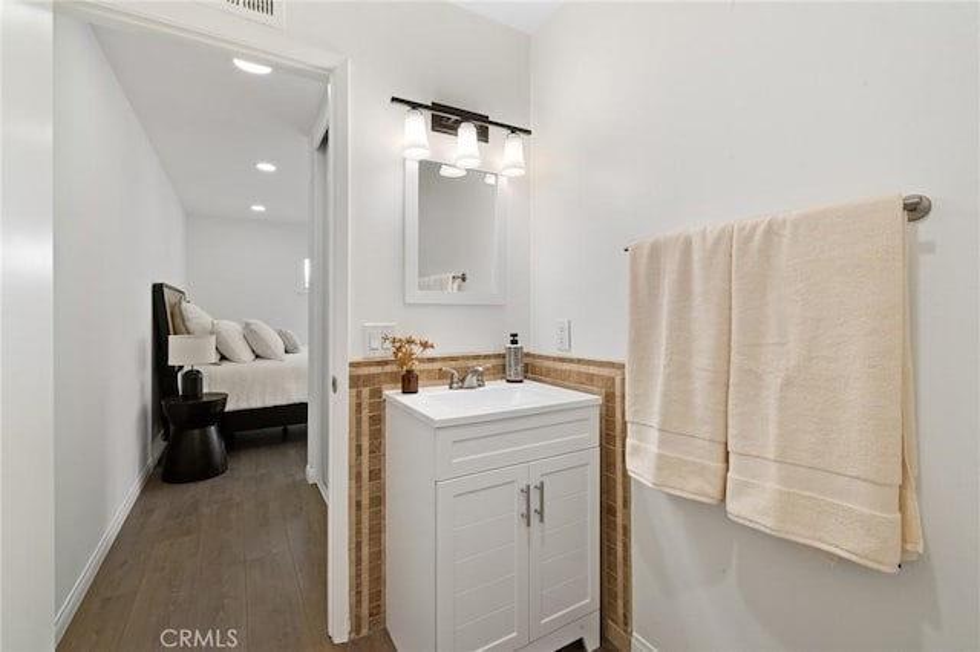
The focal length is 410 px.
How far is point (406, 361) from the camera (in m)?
1.627
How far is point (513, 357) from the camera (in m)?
1.866
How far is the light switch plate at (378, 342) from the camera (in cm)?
161.9
